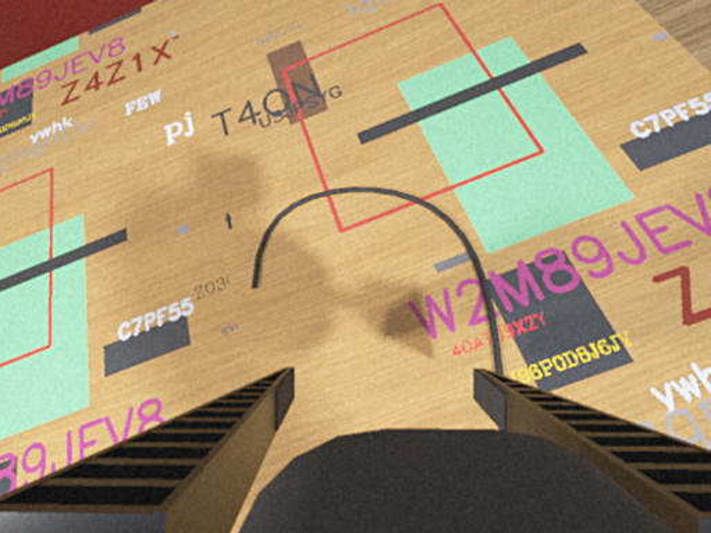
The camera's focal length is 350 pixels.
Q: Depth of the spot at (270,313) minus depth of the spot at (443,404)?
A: ~0.034 m.
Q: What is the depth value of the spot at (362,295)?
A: ~0.207 m.
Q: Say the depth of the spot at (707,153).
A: ~0.199 m.
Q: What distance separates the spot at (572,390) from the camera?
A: ~0.172 m.
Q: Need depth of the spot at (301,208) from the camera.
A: ~0.236 m.
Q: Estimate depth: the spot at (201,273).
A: ~0.233 m.
